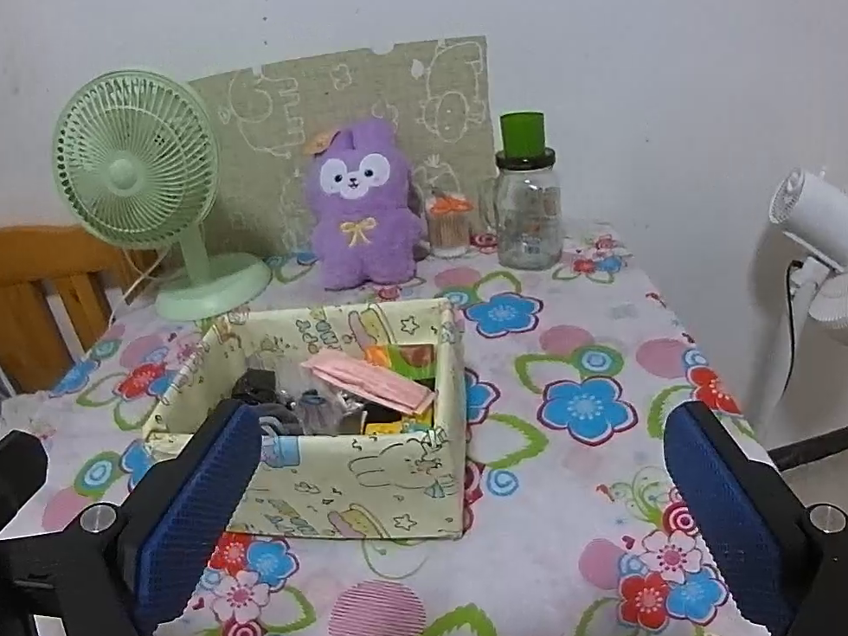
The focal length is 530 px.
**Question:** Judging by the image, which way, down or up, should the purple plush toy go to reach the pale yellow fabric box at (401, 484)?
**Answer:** down

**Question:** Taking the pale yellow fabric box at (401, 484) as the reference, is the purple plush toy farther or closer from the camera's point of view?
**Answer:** farther

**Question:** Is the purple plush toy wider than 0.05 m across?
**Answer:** yes

